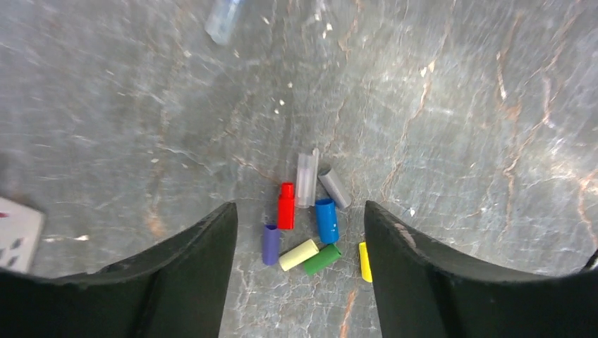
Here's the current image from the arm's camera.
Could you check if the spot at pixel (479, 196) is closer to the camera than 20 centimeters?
No

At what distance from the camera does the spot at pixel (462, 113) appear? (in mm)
226

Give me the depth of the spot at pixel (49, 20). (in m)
0.20

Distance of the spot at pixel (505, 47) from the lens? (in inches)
9

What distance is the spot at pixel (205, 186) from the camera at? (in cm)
23

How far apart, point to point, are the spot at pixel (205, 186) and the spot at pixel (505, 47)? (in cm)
24

